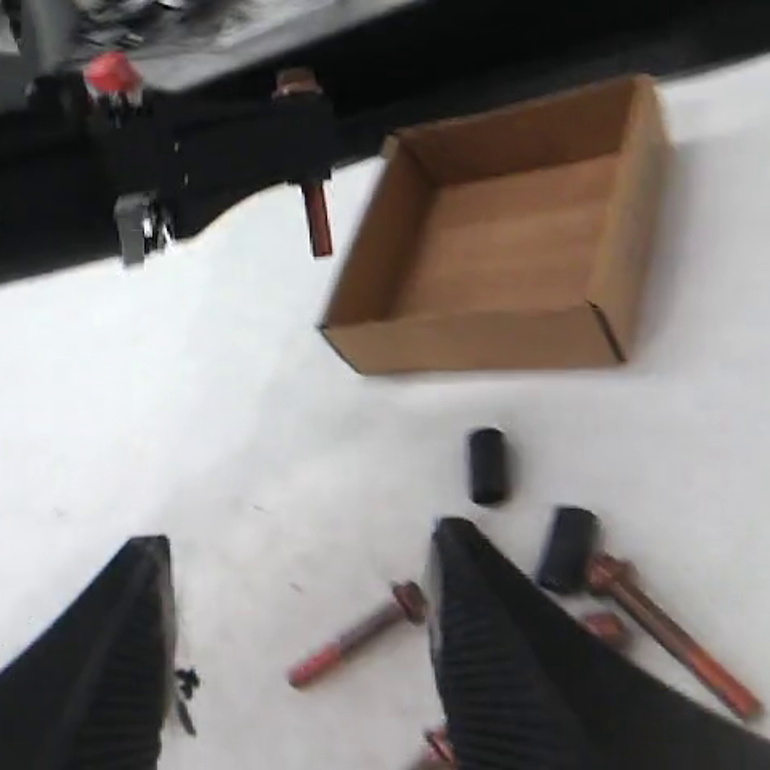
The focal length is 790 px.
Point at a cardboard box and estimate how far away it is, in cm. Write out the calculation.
Location: (499, 252)
Edge pixels: (358, 229), (654, 221)
Apparent size = sqrt((654 - 358)^2 + (229 - 221)^2) = 296 px
True size ≈ 15.8 cm
Depth = focal length * true size / apparent size = 790 * 15.8 / 296 = 42.2 cm
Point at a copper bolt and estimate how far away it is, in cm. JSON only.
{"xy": [610, 576], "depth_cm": 30.5}
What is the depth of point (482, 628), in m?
0.093
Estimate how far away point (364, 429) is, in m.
0.422
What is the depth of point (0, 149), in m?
0.280
